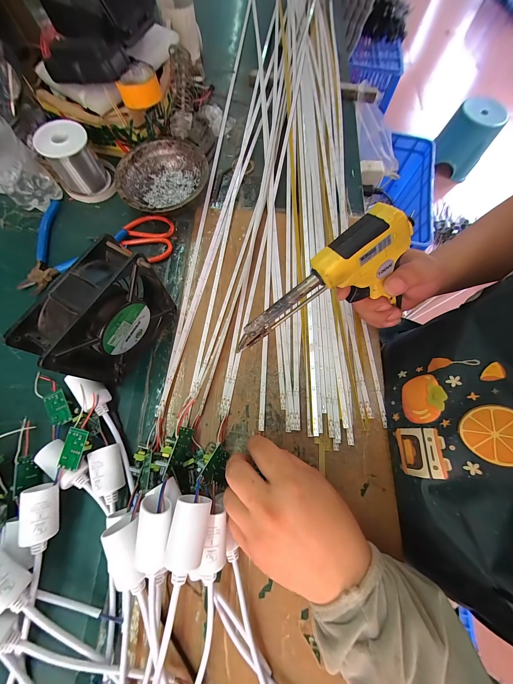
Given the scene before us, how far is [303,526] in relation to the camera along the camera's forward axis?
0.569ft

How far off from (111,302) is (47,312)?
4.7 cm

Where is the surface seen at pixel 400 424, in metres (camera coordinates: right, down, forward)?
(0.151, 0.086, 0.257)

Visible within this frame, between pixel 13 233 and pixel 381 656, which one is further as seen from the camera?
pixel 13 233

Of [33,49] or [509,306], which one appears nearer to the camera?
[509,306]

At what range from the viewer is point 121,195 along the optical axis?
335 mm

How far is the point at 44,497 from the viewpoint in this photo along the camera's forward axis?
223 millimetres

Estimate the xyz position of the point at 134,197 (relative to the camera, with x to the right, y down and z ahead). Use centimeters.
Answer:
(-17.9, -21.1, 35.8)

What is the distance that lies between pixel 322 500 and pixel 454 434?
5.09 inches

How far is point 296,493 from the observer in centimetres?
17.9

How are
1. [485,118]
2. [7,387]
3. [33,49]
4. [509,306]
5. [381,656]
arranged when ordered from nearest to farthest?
[381,656], [509,306], [7,387], [33,49], [485,118]

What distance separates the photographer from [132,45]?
34.1 cm

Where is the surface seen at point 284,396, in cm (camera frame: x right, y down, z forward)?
(3.3, 6.4, 28.8)

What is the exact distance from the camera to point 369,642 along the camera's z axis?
158 mm

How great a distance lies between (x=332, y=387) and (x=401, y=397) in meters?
0.071

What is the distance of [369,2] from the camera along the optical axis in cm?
113.8

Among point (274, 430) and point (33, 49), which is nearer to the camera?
point (274, 430)

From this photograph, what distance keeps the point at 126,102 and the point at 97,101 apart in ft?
0.122

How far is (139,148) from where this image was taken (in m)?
0.353

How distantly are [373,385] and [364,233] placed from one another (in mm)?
178

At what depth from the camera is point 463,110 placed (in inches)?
53.76

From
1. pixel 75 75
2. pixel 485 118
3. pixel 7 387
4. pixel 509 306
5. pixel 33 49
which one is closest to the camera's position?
pixel 509 306

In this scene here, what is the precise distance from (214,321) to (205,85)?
491 millimetres
